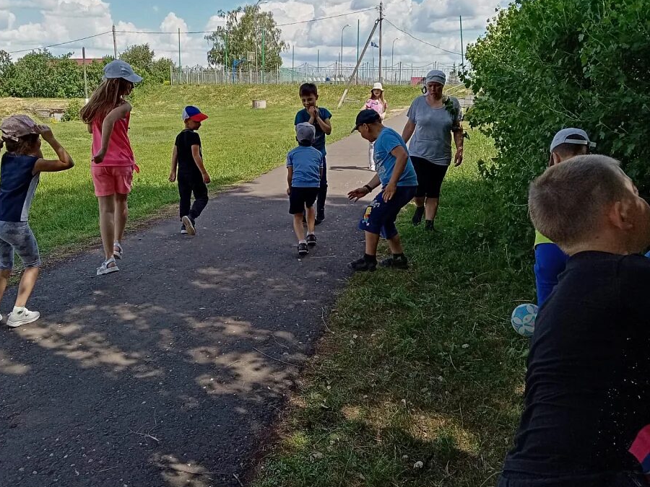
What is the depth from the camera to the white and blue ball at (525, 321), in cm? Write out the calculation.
Edge pixels: (524, 303), (524, 336)
Actual size across the line of sight ≈ 13.2 cm
Size in the image = 336 − 303 = 33 px
Focal length ≈ 590 px
Distance from the camera = focal length × actual size ÷ size in the image = 590 × 13.2 ÷ 33 = 236.0 cm
